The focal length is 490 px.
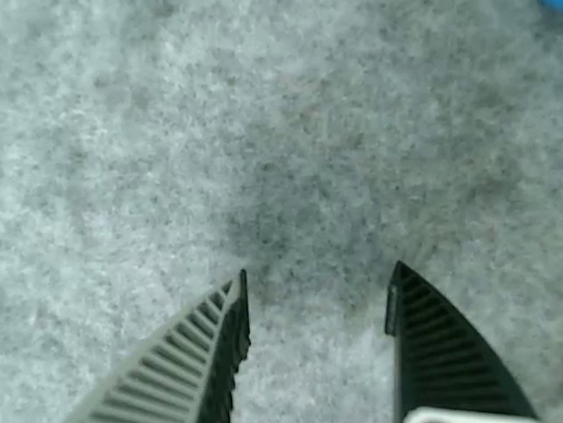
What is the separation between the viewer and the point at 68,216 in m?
0.12

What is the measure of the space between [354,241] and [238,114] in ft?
0.13

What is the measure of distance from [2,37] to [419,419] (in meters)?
0.11

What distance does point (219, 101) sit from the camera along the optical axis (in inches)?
4.41

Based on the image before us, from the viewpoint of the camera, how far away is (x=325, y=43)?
107mm

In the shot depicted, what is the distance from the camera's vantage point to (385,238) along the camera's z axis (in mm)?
119

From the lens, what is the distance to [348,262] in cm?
12.2

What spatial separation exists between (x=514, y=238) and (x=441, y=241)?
0.02 metres

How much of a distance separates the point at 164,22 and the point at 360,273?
73mm

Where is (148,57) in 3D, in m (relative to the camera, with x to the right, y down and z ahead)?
(-0.029, -0.034, 0.110)

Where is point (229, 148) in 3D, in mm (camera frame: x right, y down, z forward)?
(-12, -15, 115)

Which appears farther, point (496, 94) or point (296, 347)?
point (296, 347)

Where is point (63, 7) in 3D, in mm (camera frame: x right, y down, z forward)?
(-46, -43, 108)

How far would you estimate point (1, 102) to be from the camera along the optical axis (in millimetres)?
115

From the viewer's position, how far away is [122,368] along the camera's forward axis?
9.0cm

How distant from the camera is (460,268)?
0.396 feet

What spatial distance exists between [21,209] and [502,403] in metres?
0.11

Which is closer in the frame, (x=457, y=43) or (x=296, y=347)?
(x=457, y=43)

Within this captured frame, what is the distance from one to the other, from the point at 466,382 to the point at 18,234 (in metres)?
0.11

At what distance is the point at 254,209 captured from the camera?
4.68 inches
